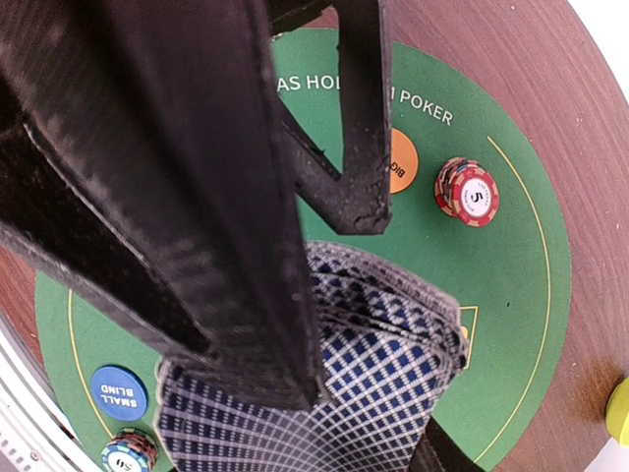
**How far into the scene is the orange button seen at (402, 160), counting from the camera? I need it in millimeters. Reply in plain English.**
Relative to the camera, the orange button seen at (402, 160) sits at a depth of 232 mm.

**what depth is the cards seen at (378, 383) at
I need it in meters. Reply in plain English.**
Looking through the camera, the cards seen at (378, 383) is about 0.059 m away.

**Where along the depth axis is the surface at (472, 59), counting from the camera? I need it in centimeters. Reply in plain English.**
The camera sees the surface at (472, 59) at a depth of 24.9 cm.

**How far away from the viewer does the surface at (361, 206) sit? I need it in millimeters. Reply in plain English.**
The surface at (361, 206) has a depth from the camera of 90 mm.

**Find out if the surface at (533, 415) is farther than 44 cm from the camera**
no

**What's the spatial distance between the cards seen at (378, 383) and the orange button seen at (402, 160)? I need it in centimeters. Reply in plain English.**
Measured point to point, the cards seen at (378, 383) and the orange button seen at (402, 160) are 19.7 cm apart.

